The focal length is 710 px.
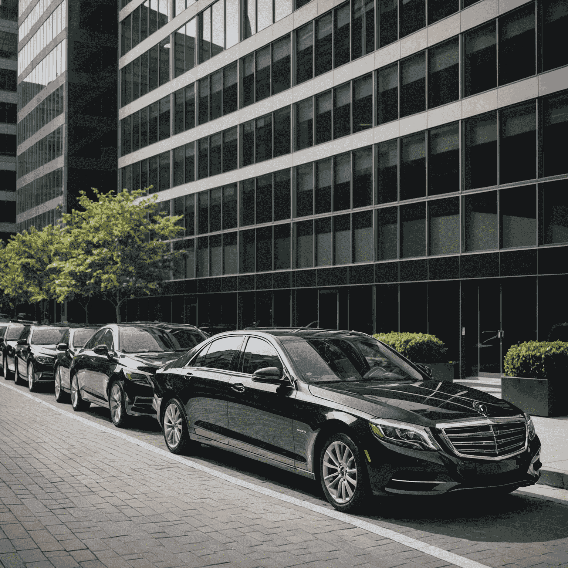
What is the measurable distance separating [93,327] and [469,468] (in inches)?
486

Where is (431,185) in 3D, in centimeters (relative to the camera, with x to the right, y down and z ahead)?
(443, -296, 2127)

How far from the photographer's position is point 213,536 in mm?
5457

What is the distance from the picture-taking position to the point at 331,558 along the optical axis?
4.95 m

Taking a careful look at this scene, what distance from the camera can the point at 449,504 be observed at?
21.3 ft

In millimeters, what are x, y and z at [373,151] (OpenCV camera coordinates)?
(2941, -4348, 23250)

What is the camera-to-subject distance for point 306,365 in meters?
7.24

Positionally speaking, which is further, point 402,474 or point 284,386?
point 284,386

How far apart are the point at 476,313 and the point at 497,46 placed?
7.37 meters

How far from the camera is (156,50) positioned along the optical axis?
120 ft

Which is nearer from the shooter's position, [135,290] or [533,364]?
[533,364]

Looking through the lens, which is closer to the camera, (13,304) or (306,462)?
(306,462)

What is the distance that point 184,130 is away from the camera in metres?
33.7

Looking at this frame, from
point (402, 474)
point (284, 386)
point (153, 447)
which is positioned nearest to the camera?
point (402, 474)

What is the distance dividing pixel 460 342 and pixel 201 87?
1863 centimetres

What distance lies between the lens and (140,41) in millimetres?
38344

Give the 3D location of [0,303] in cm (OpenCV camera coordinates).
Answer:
(-1972, 132, 4931)

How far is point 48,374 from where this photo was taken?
54.9 ft

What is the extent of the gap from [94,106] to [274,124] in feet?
64.8

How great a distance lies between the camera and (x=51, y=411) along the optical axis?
13289 millimetres

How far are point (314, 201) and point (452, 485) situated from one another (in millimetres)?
20690

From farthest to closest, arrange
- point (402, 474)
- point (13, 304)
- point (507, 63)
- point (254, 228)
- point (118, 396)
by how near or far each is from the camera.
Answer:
point (13, 304) → point (254, 228) → point (507, 63) → point (118, 396) → point (402, 474)

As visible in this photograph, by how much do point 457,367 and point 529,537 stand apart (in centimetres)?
1487
